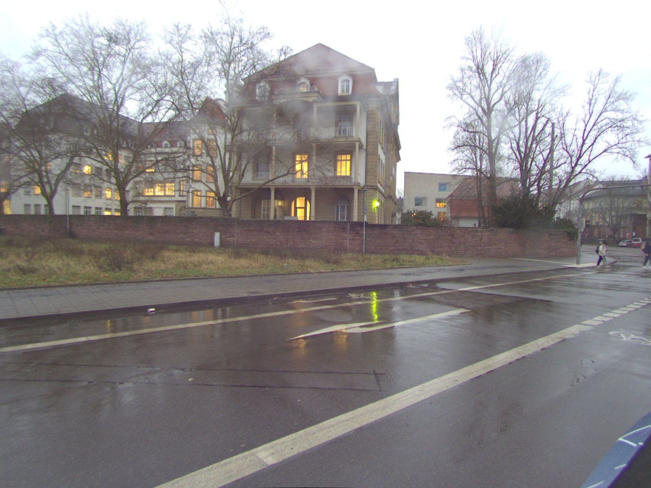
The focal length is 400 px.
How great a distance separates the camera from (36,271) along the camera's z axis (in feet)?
34.6

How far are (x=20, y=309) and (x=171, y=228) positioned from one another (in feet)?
92.8

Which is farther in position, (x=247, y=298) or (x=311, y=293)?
(x=311, y=293)

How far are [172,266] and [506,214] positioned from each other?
2874 cm

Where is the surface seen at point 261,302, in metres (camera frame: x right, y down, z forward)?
(-1.51, 1.31, 9.38)

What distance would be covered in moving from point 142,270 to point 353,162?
33682mm

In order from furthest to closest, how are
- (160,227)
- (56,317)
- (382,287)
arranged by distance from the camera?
(160,227) → (382,287) → (56,317)

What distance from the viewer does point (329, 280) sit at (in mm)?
13003

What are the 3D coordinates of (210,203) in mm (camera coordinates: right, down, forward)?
(-19959, -6775, 68899)

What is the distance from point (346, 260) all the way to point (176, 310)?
11.2 meters

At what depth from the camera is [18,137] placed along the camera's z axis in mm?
36198

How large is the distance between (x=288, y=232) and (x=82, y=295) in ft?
76.1

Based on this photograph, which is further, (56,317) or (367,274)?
(367,274)

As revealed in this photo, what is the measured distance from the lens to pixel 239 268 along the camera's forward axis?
46.3 ft

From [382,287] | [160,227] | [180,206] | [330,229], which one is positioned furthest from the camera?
[180,206]

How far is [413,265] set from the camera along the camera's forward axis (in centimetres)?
1905

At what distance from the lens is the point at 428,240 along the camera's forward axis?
3103 cm

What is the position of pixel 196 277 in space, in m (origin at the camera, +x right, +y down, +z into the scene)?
(-3.83, 0.96, 11.84)

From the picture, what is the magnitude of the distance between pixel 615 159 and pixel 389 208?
25319 millimetres

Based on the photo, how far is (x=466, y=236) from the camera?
104 feet

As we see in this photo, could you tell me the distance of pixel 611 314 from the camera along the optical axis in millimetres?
8769

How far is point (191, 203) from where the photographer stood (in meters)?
68.6

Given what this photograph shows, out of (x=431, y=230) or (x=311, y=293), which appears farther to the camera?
(x=431, y=230)
